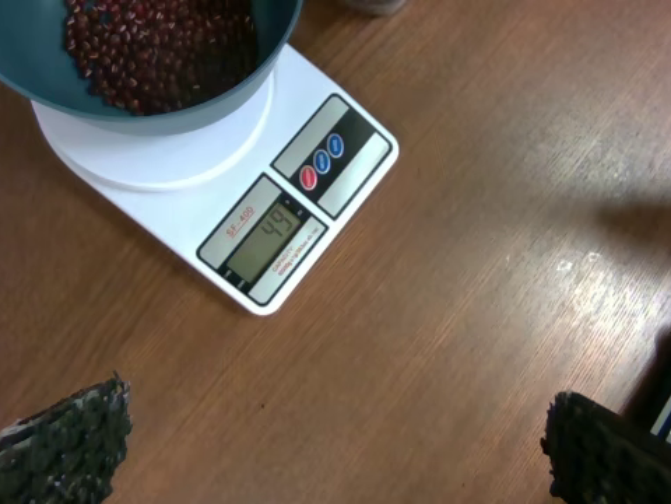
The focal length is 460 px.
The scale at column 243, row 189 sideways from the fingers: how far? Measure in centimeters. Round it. Left 6 centimeters.
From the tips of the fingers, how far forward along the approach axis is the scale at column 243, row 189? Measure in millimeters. 206 millimeters.
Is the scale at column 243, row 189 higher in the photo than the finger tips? Yes.
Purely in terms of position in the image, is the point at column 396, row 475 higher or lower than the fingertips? Lower.
